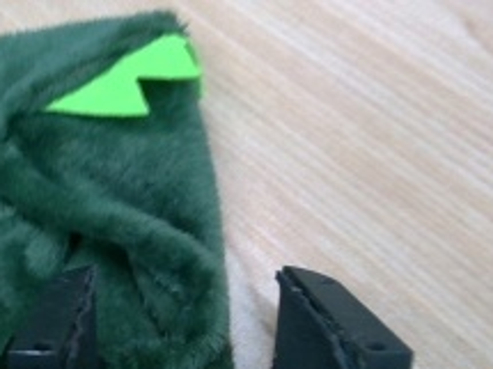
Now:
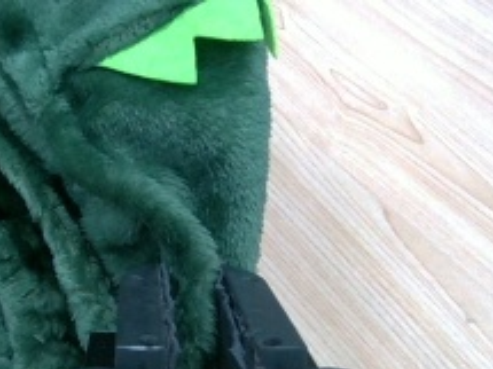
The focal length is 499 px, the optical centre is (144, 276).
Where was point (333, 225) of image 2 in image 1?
[384, 60]
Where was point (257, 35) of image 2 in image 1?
moved
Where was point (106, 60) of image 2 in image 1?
moved
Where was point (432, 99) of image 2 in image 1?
out of view
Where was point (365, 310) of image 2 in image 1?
[456, 175]
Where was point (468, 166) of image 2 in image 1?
out of view
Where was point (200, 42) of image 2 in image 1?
moved
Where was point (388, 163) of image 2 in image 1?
out of view
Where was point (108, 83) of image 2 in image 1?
moved
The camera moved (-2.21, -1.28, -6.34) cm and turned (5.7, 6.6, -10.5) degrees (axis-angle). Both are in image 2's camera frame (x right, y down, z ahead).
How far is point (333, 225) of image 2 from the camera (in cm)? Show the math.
Match in image 1: (384, 60)
Lens distortion: small
With the camera's turn undone = (384, 60) rotated by (-5.7, -6.6, 10.5) degrees = (338, 163)
Disparity in y = 163 - 225 = -62 px
Pixels from centre = 163 - 276 = -113 px
Depth = (focal length * move down - pixels from centre * move ahead) / disparity = (499 * (-1.28) - (-113) * (-6.34)) / (-62) = (-638.72 - 716.42) / (-62) = -1355.14 / (-62) = 21.9 cm
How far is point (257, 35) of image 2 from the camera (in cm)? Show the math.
Match in image 1: it moved, so can't triangulate
Estimated depth: about 9.6 cm
